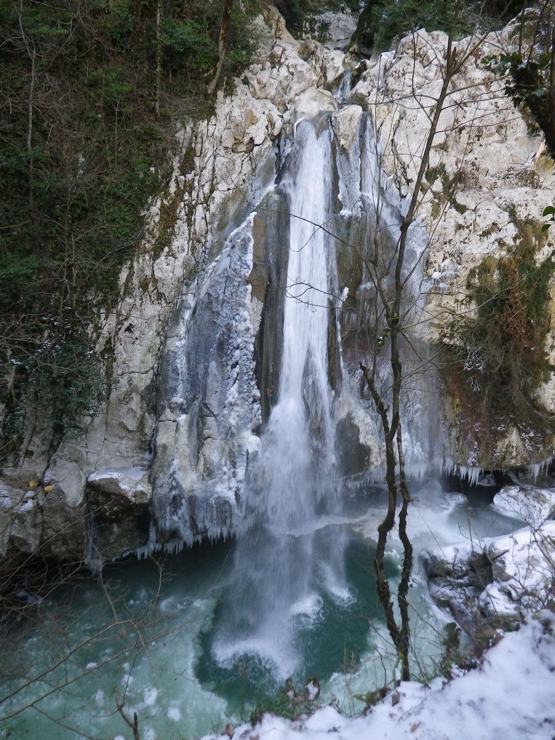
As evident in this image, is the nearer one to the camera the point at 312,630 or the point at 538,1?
the point at 538,1

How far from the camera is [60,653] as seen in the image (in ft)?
16.4

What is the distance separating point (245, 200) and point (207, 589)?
6.23m

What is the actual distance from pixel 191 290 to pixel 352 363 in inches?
116

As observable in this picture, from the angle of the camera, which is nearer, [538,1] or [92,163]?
[538,1]

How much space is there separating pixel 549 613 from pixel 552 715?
463 mm

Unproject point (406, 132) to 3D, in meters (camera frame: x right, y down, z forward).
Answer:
(2.30, -4.22, 7.48)

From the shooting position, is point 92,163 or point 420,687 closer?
point 420,687

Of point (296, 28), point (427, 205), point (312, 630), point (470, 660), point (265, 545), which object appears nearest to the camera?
point (470, 660)

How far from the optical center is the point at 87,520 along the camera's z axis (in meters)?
6.12

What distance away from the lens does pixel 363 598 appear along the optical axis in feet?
19.3

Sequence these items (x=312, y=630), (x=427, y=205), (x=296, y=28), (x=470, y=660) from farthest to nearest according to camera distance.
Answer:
(x=296, y=28)
(x=427, y=205)
(x=312, y=630)
(x=470, y=660)

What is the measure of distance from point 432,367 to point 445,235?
2.46 m

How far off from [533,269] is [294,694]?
7330 mm

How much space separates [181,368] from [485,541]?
5040mm

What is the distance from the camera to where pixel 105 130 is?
701 cm

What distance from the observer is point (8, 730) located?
427cm

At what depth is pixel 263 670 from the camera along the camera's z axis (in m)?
4.92

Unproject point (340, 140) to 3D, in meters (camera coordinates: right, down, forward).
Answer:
(1.07, -3.89, 7.10)

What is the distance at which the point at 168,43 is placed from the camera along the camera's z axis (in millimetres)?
7352

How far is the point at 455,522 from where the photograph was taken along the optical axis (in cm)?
718

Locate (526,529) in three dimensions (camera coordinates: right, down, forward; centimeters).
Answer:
(352, 225, 594)

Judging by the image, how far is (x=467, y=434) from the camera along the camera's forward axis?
7.27 metres
